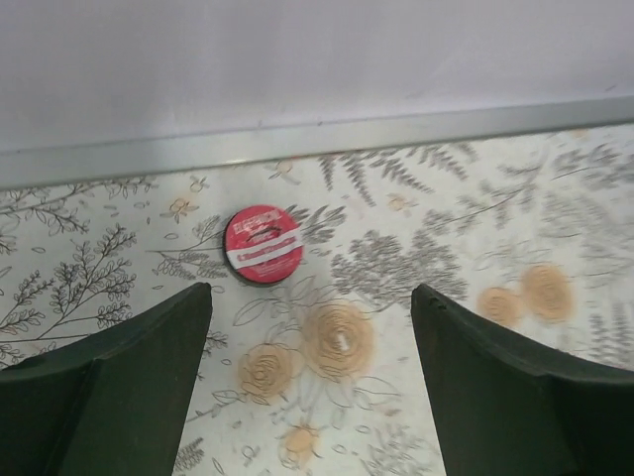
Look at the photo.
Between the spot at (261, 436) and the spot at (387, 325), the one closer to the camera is the spot at (261, 436).
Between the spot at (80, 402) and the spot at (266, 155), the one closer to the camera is the spot at (80, 402).
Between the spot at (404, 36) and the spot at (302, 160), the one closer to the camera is the spot at (404, 36).
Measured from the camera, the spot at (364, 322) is 0.213 metres away.
